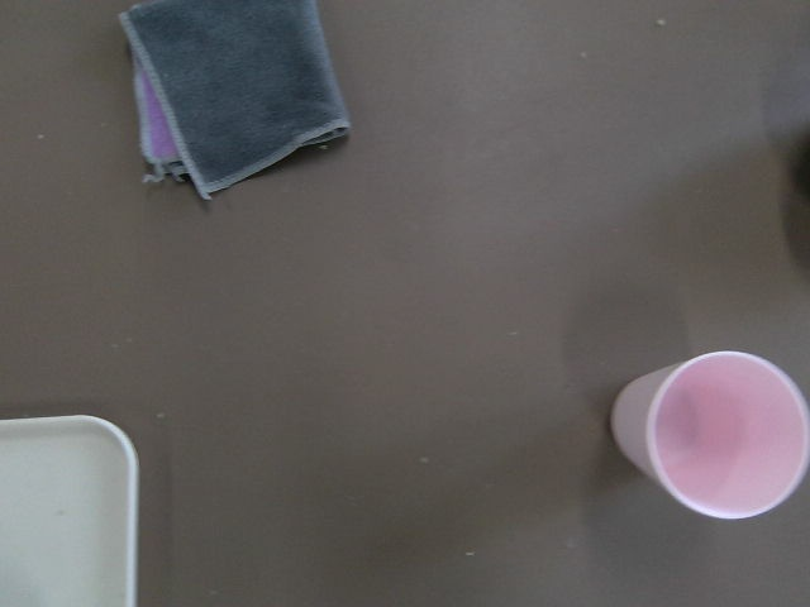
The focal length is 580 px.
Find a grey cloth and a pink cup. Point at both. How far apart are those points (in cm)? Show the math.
Grey cloth: pixel (241, 75), depth: about 37.5 cm
Pink cup: pixel (713, 424), depth: about 34.1 cm
Gap in the image plane: about 35.8 cm
Depth gap = 37.5 - 34.1 = 3.4 cm
Straight-line distance = sqrt(gap in the image plane^2 + depth gap^2) = sqrt(35.8^2 + 3.4^2) = 36.0 cm
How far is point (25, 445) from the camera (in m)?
0.356
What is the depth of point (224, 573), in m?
0.346
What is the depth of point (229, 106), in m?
0.374
